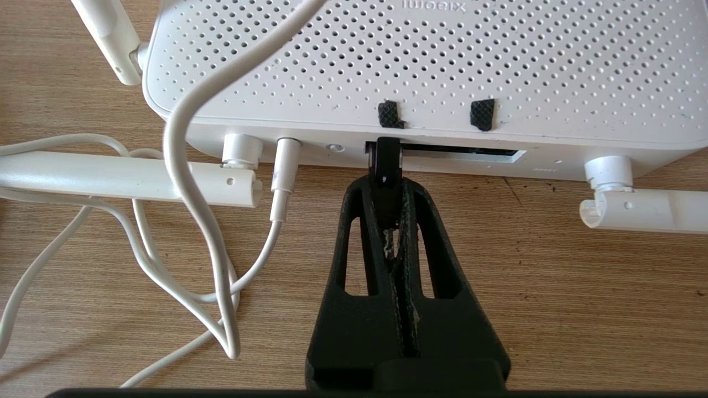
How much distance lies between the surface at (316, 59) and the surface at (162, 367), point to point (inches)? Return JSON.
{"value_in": 5.4}
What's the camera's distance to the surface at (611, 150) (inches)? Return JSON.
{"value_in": 5.1}
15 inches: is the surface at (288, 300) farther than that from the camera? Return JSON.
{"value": false}
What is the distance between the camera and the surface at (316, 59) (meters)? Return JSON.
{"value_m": 0.135}
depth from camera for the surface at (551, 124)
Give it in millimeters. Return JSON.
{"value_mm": 128}
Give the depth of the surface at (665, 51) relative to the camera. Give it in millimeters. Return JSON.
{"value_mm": 134}
